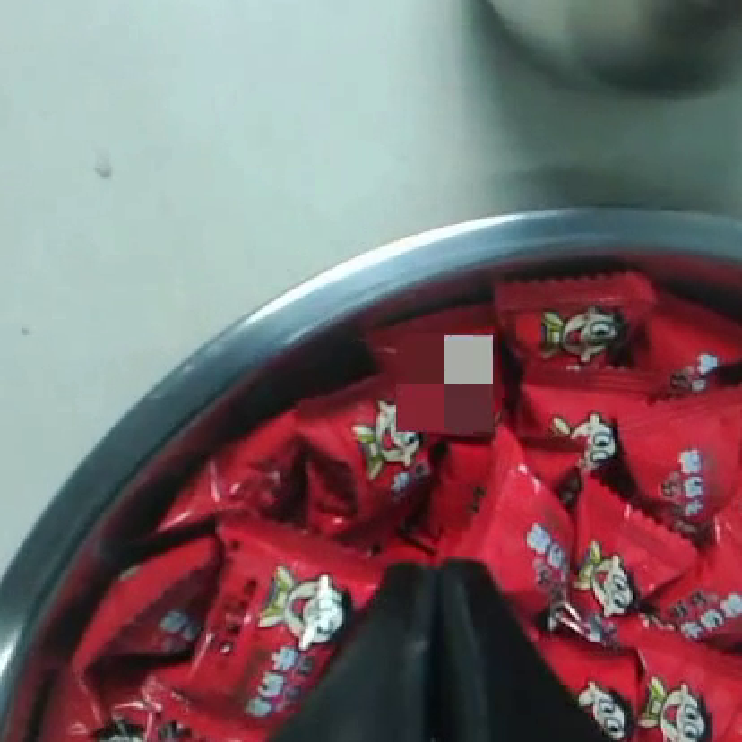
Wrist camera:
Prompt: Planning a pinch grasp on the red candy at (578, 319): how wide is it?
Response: 2.6cm, roughly.

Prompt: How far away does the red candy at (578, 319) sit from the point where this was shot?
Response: 16.4cm.

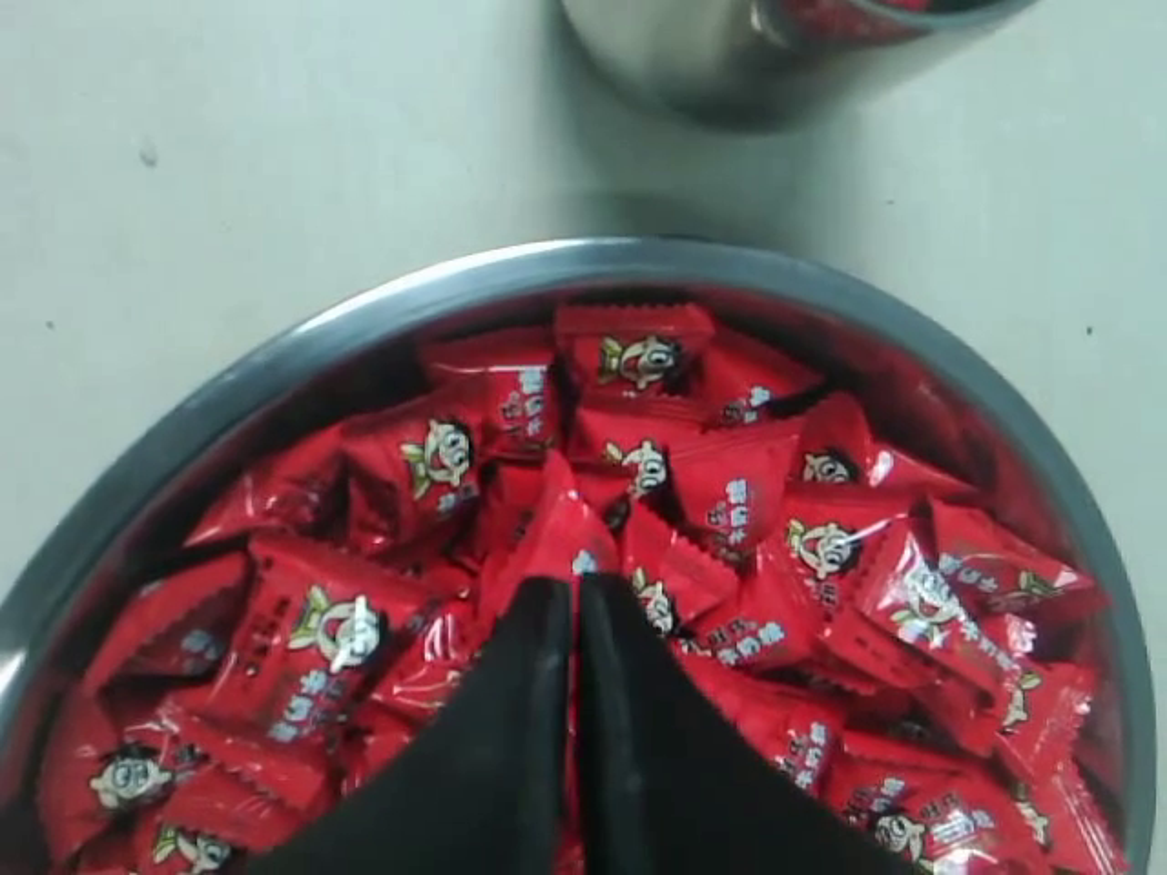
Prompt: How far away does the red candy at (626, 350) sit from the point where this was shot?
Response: 16.7cm.

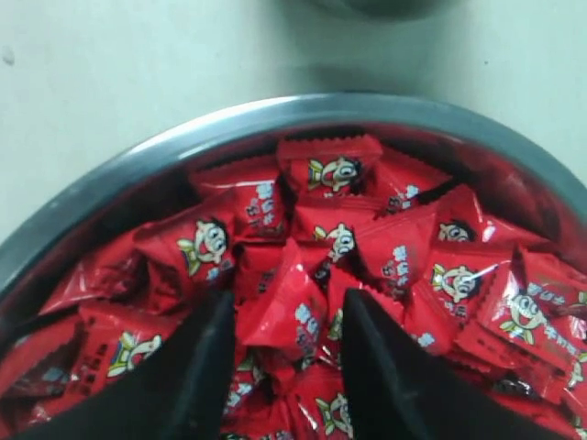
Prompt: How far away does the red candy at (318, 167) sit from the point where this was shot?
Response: 12.8cm.

